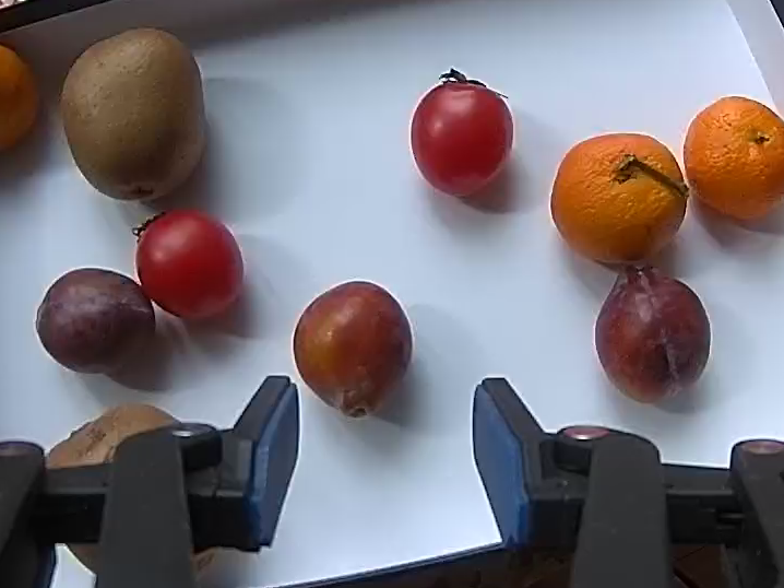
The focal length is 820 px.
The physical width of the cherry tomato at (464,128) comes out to 0.03m.
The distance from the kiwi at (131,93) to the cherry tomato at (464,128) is 0.11m.
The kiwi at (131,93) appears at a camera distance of 0.25m.
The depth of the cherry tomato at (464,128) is 0.26m.
